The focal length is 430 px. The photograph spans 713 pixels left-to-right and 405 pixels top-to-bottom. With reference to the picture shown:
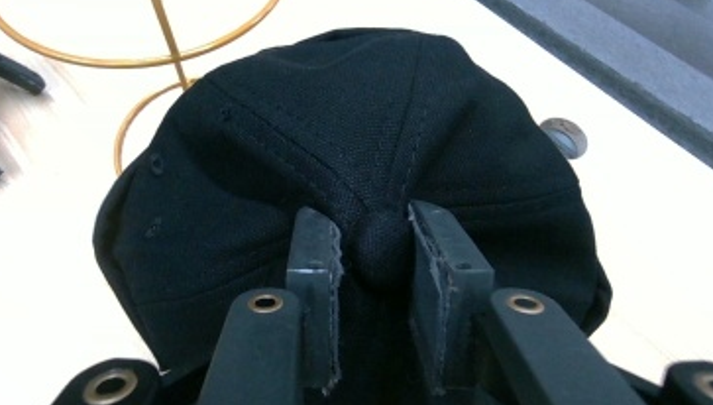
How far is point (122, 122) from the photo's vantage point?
1.257 feet

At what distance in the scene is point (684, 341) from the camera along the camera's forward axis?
1.136 ft

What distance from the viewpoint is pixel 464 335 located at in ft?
0.258

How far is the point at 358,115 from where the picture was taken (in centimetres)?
11.7

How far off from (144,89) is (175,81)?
30mm

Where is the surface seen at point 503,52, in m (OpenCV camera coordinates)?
(0.160, -0.163, 0.473)

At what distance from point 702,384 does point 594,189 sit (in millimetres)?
389

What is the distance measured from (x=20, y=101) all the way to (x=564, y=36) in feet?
4.762

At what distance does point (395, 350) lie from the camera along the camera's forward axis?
4.04 inches

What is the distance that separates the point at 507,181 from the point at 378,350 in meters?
0.062

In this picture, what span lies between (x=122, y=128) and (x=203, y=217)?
1.017ft

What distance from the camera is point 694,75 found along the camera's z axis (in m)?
1.343

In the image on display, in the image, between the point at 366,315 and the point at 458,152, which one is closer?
the point at 366,315

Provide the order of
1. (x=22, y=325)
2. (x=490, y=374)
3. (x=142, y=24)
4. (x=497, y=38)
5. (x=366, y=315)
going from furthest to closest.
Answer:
(x=497, y=38) > (x=142, y=24) > (x=22, y=325) > (x=366, y=315) > (x=490, y=374)

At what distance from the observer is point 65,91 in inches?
15.56

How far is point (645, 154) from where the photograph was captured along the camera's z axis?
1.415 ft

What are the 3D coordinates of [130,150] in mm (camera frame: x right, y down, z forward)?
(-202, -47, 372)

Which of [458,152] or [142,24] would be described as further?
[142,24]

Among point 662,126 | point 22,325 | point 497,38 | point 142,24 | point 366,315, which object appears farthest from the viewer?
point 662,126

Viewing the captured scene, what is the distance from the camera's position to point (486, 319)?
72mm

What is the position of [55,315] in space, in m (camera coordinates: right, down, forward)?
(-0.224, 0.084, 0.305)

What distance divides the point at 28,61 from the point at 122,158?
0.160 meters

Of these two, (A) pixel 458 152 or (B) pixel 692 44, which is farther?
(B) pixel 692 44
